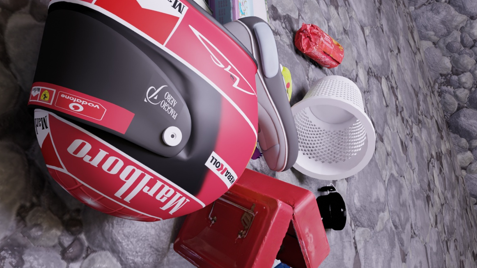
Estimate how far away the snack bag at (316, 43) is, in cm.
100.0
